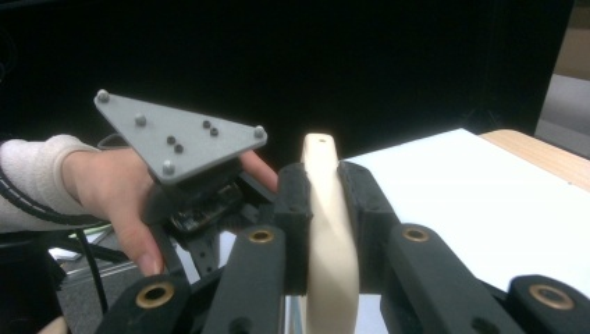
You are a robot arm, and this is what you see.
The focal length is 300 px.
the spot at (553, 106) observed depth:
197 cm
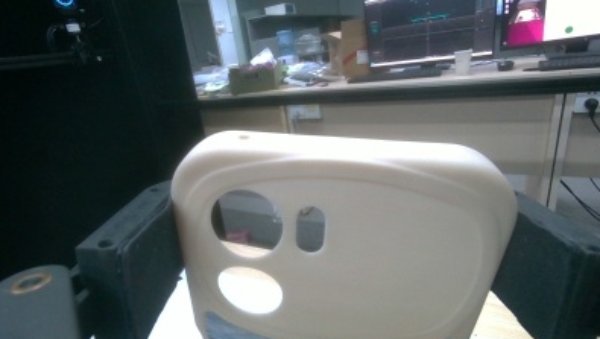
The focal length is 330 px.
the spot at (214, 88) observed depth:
194 cm
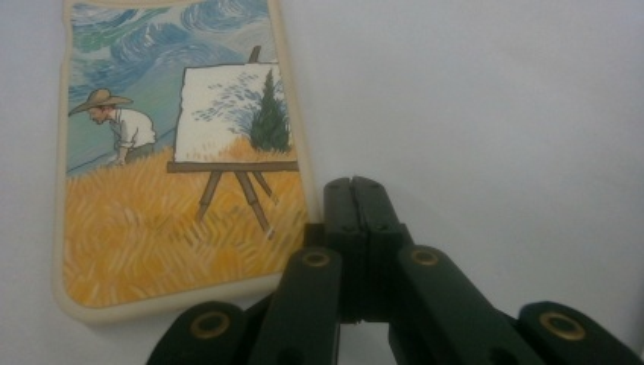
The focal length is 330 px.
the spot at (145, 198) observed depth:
11 cm
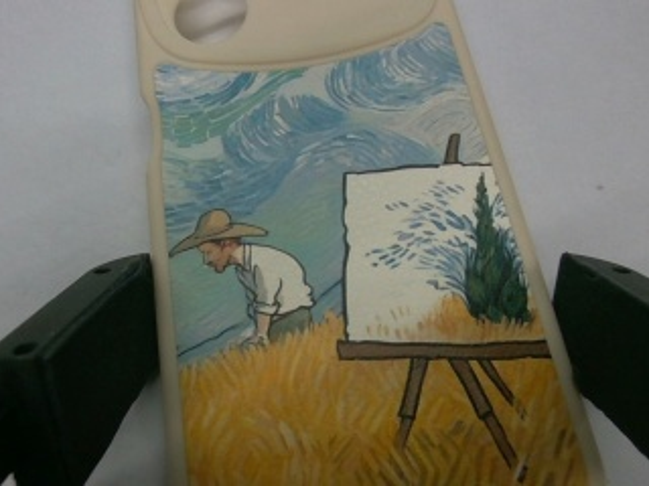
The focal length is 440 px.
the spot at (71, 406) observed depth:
6 cm
